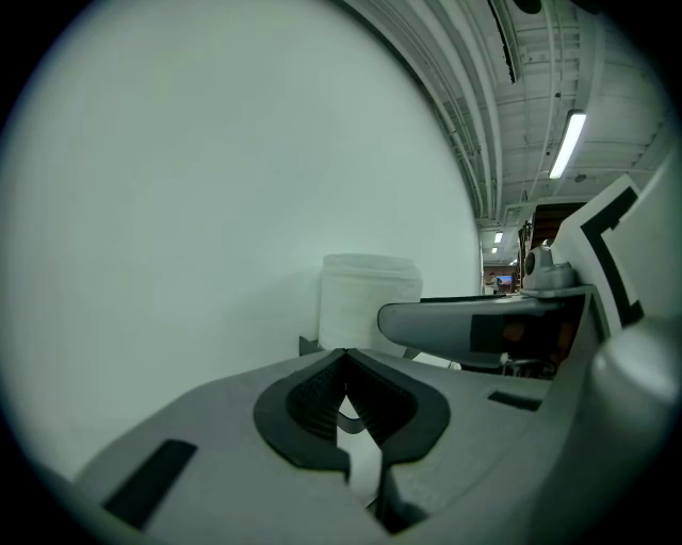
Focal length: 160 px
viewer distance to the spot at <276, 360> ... 15.9 cm.
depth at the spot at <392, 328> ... 9.4 cm.
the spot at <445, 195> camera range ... 75.7 cm.
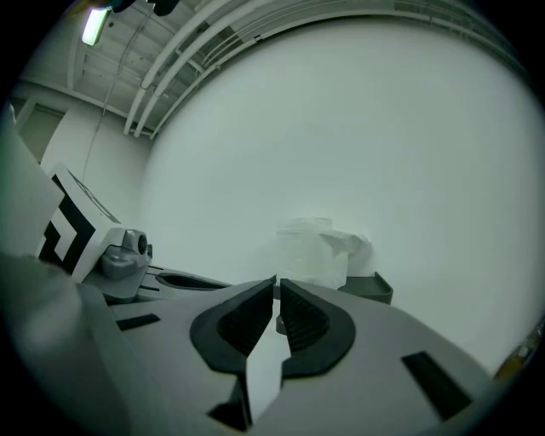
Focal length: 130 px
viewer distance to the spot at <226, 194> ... 37.6 cm.
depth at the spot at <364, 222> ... 20.9 cm.
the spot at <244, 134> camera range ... 38.8 cm.
